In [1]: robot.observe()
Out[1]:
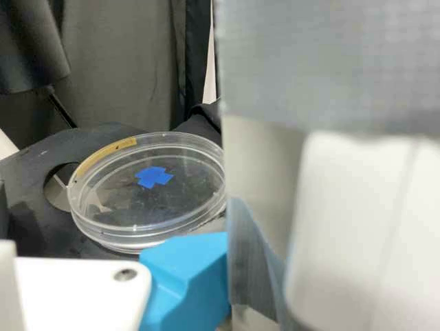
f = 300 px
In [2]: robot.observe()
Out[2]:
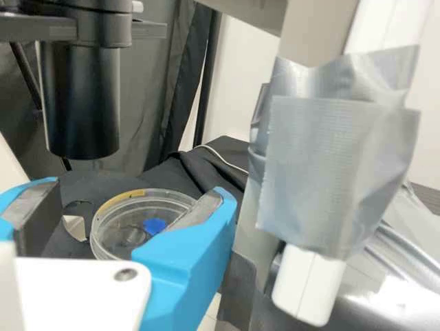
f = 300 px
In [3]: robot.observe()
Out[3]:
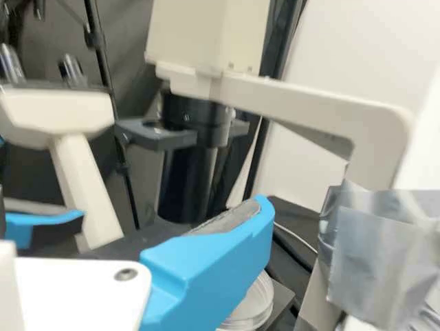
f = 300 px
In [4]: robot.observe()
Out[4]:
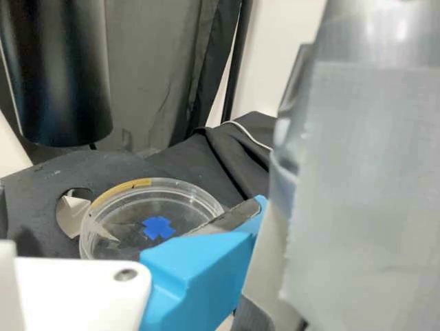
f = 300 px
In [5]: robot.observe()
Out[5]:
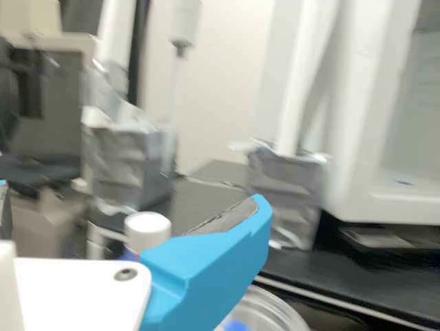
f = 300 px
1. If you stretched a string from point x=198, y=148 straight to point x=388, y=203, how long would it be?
90.8 cm.
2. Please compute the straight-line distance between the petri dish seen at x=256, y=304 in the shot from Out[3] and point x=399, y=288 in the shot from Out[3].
17.9 cm.
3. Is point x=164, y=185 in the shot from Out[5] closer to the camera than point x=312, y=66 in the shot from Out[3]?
Yes.
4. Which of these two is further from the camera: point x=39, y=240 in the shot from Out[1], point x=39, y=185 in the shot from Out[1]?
Point x=39, y=185 in the shot from Out[1].
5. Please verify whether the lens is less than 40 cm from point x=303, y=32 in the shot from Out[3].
No.
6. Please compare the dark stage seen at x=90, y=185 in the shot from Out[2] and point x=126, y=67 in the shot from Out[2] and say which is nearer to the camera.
The dark stage seen at x=90, y=185 in the shot from Out[2].
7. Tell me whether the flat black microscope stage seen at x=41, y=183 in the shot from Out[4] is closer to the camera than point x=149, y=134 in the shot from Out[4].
Yes.
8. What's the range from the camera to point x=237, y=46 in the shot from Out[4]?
97.9 cm.
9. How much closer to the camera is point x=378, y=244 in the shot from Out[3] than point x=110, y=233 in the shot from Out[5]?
22.3 cm.
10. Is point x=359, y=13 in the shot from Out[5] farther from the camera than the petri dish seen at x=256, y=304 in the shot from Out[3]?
Yes.
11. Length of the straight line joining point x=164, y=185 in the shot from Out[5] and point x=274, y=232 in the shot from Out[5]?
20.0 cm.
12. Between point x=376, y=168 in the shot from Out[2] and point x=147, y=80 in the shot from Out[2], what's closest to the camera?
Point x=376, y=168 in the shot from Out[2].
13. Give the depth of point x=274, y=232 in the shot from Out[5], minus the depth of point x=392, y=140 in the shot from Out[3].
21.3 cm.
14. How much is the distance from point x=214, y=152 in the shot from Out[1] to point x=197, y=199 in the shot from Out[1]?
3.5 cm.
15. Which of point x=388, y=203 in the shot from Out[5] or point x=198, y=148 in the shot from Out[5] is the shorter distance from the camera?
Point x=388, y=203 in the shot from Out[5].
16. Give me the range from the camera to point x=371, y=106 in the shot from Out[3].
15.2 cm.
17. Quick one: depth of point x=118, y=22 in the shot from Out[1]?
81.7 cm.
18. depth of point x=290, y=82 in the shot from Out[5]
33.9 cm.
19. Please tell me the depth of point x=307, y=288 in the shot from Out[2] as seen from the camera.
10.6 cm.
